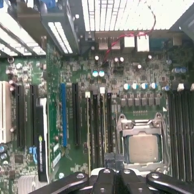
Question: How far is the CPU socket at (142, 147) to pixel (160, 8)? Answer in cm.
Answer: about 17.9 cm

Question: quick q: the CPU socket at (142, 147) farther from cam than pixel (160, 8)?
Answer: yes

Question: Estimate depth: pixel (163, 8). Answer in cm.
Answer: about 16.4 cm

